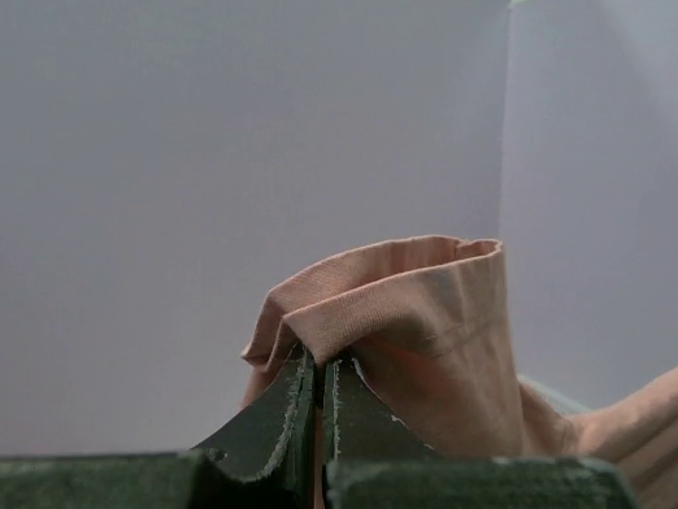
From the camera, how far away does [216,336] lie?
86.8cm

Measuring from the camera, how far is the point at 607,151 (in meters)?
0.917

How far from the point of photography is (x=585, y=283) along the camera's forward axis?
0.999 metres

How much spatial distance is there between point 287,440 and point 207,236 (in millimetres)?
776

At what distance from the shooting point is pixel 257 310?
89.7 cm

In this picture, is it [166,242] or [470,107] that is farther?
[470,107]

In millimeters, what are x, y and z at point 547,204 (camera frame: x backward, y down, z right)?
(-1049, -105, 438)

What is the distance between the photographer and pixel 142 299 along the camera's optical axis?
2.606 feet

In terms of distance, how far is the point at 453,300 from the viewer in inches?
5.23

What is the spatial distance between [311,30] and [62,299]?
568 mm

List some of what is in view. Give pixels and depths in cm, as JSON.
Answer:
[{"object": "cloth", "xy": [412, 321], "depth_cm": 12.9}]

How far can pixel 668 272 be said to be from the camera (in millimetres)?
852

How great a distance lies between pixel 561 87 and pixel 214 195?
0.696m

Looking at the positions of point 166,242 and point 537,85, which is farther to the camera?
point 537,85

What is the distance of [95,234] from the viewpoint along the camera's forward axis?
743 mm

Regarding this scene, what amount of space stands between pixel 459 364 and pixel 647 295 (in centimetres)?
91.8

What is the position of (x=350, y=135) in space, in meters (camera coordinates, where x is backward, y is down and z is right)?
(-0.916, -0.214, 0.020)

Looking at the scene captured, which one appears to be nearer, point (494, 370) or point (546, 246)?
point (494, 370)
